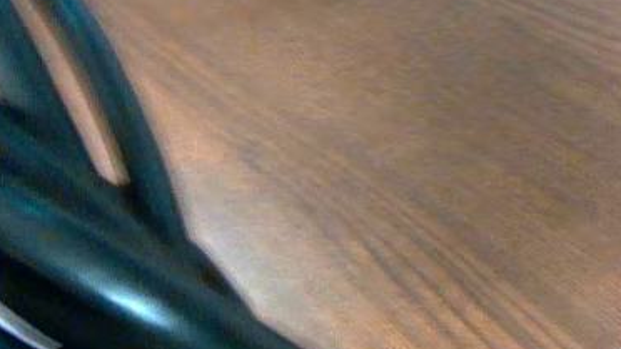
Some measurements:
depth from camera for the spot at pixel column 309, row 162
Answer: approx. 13.2 inches
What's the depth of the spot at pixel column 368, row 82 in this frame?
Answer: approx. 13.5 inches
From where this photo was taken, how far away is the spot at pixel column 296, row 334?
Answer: approx. 11.5 inches
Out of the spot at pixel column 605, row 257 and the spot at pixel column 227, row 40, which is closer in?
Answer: the spot at pixel column 605, row 257
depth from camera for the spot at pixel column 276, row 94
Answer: approx. 14.7 inches
